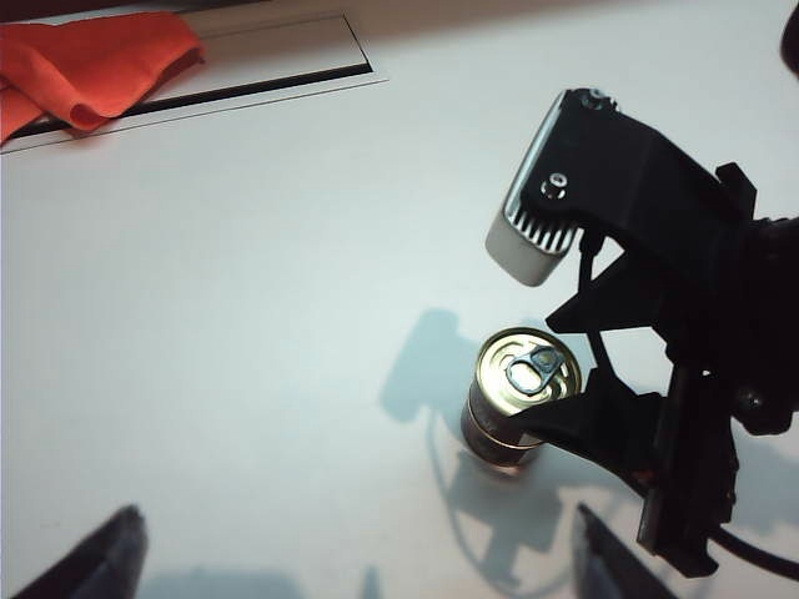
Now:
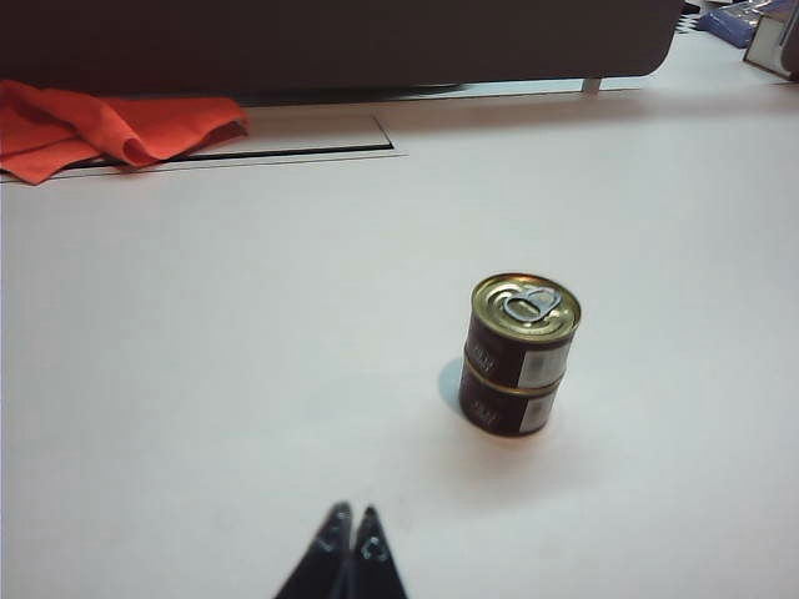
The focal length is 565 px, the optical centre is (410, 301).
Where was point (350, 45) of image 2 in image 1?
out of view
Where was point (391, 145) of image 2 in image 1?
[368, 65]
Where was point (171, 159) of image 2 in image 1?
[124, 114]
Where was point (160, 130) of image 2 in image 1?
[106, 73]
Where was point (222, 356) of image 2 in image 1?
[228, 392]
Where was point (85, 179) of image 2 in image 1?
[35, 151]
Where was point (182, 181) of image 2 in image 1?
[143, 146]
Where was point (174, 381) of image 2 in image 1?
[186, 427]
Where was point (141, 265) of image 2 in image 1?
[124, 277]
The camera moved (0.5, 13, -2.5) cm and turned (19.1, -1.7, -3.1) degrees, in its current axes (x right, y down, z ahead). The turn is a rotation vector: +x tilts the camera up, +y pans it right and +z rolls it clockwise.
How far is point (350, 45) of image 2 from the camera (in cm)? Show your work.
In image 1: out of view, so can't triangulate
Estimated depth: about 63.5 cm
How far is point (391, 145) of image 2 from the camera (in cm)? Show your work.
In image 1: (368, 65)
Lens distortion: small
Corrected for the turn = (368, 65) rotated by (-19.1, 1.7, 3.1) degrees = (394, 265)
Shift in y = 265 - 145 = 120 px
Pixels from centre = 265 - 301 = -36 px
Depth = (focal length * move down - pixels from centre * move ahead) / shift = (565 * 13 - (-36) * (-2.5)) / 120 = (7345 - 90) / 120 = 7255 / 120 = 60.5 cm
